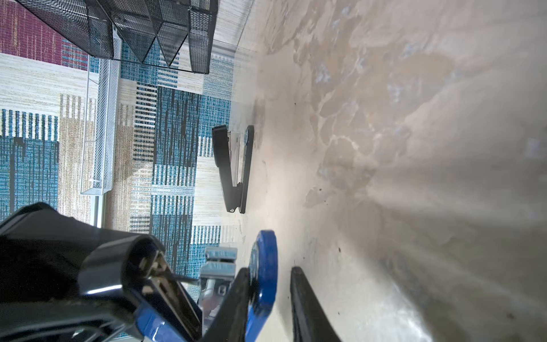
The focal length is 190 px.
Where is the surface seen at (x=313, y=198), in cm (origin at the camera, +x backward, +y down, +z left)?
(-15.0, 2.1, -3.3)

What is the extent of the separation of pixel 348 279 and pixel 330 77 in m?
0.125

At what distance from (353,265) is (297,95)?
0.143m

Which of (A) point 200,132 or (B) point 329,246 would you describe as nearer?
(B) point 329,246

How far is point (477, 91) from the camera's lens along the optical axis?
63 millimetres

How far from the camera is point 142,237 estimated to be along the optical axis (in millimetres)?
99

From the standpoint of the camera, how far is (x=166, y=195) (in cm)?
70.3

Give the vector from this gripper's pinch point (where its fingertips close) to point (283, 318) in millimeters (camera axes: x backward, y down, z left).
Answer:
(-89, 83, -14)

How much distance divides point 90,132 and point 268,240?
2.560ft

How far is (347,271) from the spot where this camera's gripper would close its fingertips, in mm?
50

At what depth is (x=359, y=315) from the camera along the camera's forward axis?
10.2 centimetres

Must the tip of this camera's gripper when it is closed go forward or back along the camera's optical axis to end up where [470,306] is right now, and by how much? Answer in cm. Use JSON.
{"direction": "back", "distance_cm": 3.3}

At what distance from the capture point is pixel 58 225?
10.9 centimetres

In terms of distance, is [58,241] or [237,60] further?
[237,60]

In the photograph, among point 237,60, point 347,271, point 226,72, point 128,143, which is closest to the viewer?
point 347,271

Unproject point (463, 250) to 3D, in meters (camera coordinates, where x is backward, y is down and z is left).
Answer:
(-0.064, 0.026, -0.065)

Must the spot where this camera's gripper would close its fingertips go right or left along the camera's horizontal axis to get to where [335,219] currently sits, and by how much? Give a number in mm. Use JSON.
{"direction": "right", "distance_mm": 43}

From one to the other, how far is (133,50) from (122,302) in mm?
637

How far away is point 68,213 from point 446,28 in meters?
0.909

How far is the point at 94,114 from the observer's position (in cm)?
60.8

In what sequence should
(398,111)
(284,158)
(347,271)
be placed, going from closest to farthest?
1. (398,111)
2. (347,271)
3. (284,158)

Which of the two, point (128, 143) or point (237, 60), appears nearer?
point (237, 60)

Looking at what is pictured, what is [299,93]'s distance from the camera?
7.20 inches

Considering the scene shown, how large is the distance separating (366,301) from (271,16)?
33.3 centimetres

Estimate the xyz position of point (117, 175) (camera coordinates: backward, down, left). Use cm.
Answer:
(-64.6, 2.2, 51.3)

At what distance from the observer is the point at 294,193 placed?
17.9 cm

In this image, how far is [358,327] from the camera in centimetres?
10.2
